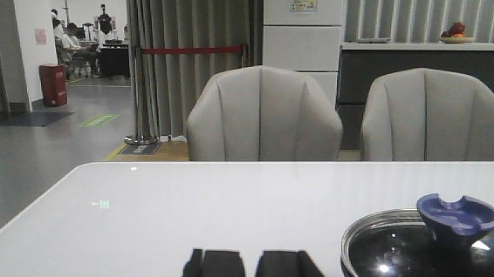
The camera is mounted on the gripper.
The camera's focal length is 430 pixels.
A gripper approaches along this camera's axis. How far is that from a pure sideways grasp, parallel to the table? 14°
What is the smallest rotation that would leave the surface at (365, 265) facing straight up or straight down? 10°
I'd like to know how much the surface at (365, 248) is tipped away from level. 11°
